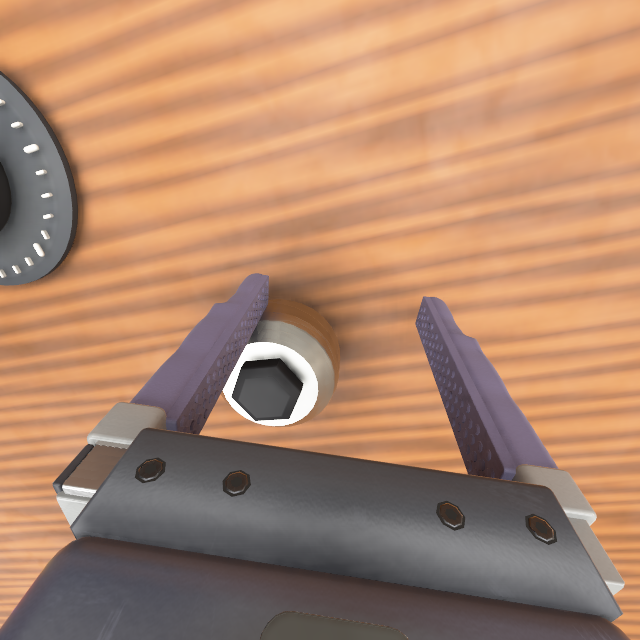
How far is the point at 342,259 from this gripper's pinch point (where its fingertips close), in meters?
0.028

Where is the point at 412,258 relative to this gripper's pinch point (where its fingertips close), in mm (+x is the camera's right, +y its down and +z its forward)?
(40, -24, 10)

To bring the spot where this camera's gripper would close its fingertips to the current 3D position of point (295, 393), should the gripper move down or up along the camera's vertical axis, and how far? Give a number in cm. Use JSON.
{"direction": "down", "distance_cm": 4.6}

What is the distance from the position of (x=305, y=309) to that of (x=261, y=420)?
63mm

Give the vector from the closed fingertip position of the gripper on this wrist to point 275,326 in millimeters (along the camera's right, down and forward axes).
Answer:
(-34, 14, -13)

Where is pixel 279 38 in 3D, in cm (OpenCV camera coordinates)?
(-1.9, -13.0, 14.6)

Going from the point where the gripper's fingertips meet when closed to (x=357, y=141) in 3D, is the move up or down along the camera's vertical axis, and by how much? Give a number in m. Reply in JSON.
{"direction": "up", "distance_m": 0.079}

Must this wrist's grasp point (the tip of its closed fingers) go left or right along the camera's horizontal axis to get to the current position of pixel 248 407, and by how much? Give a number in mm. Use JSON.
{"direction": "left", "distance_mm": 47}

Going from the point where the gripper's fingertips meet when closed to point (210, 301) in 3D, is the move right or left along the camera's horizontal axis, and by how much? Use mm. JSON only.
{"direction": "left", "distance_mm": 82}

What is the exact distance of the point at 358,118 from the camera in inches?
6.10

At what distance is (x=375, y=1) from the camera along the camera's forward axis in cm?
13.8

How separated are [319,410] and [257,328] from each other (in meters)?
0.056

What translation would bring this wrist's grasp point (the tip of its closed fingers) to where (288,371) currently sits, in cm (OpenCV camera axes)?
(-2.8, 3.6, -1.5)

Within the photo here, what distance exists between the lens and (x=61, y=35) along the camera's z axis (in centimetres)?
15.4

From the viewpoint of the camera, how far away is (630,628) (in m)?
0.281

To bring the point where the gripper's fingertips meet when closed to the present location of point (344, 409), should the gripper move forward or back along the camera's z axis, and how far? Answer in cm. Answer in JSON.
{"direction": "forward", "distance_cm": 5.4}

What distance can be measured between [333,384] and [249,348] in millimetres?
47

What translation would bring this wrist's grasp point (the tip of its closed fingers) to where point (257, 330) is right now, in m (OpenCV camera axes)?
(-0.043, 0.016, -0.013)

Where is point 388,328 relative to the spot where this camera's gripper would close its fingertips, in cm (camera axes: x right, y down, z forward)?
(3.0, 1.6, 2.8)

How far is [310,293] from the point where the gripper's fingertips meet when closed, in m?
0.030
